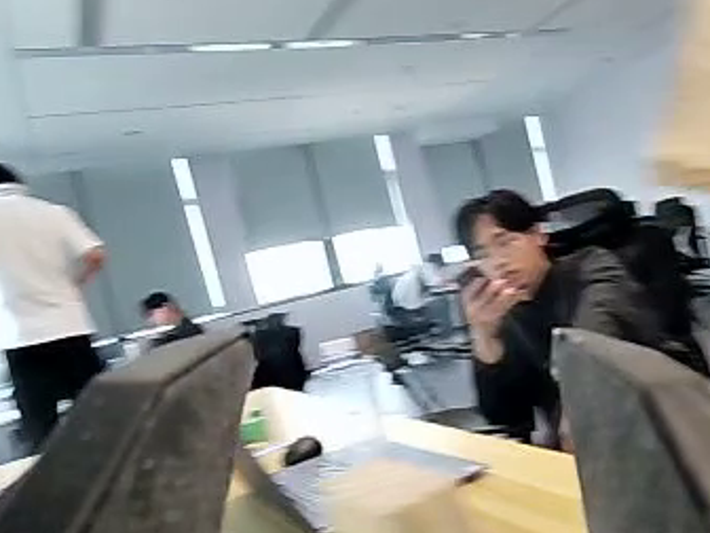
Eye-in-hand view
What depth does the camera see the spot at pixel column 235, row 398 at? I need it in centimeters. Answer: 9.4 centimeters.
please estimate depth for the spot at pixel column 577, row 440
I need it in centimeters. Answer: 8.5 centimeters.
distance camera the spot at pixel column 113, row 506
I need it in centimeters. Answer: 6.2 centimeters.
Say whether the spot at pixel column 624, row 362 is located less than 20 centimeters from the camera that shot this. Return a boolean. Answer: True
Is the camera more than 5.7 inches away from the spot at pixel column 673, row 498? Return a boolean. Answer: False
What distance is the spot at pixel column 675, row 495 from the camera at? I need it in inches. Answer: 2.3 inches.
